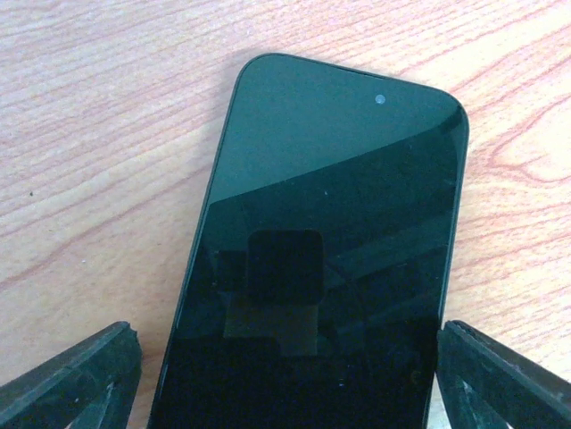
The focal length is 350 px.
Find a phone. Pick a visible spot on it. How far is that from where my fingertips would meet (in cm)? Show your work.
Where the fingertips would meet: at (287, 343), depth ≈ 9.5 cm
Phone: at (308, 319), depth ≈ 9.7 cm
Forward = object depth − fingertip depth = 9.7 − 9.5 = 0.2 cm
Right of the fingertips ≈ 0.6 cm
Down from the fingertips ≈ -0.6 cm
Distance = √(forward² + right² + down²) = √(0.2² + 0.6² + (-0.6)²) = 0.9 cm
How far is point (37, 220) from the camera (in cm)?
10.2
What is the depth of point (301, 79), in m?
0.109
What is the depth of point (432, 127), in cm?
10.8
